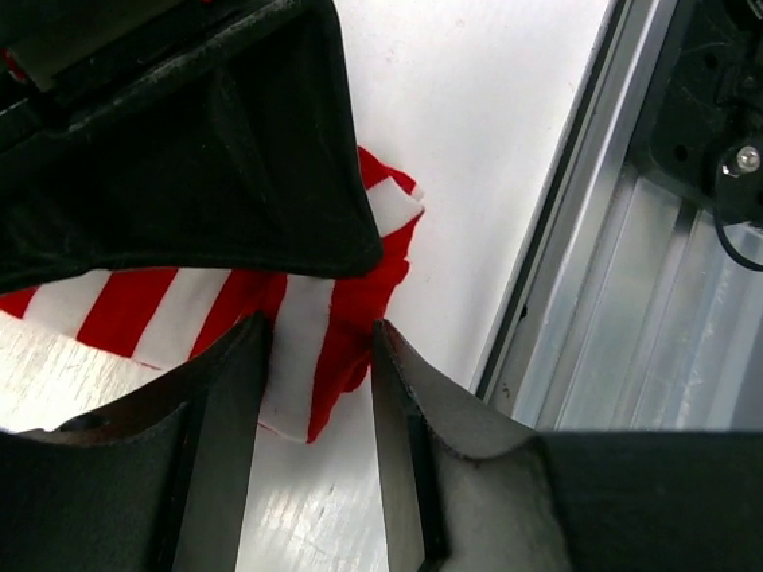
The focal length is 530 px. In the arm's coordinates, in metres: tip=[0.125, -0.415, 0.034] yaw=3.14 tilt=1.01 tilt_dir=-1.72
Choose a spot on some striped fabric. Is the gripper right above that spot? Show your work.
Striped fabric: at (156, 316)
Where the gripper would land: (309, 329)
Gap right in the image ≈ -0.046 m
Gap up in the image ≈ 0.003 m
Image right, in the arm's axes = (cos(yaw), sin(yaw)) = (cos(3.14), sin(3.14)) = (-1.000, 0.002)
Image up, in the arm's axes = (-sin(yaw), cos(yaw)) = (-0.002, -1.000)
Move = gap right × image right + gap up × image up = -0.046 × (-1.000, 0.002) + 0.003 × (-0.002, -1.000) = (0.046, -0.003) m
Target = tip + move = (0.125, -0.415) + (0.046, -0.003) = (0.171, -0.418) m
Distance to move = √(0.046² + (-0.003)²) = 0.046 m
Lined up (within 0.02 m)? 0.046 ≥ 0.02, so no
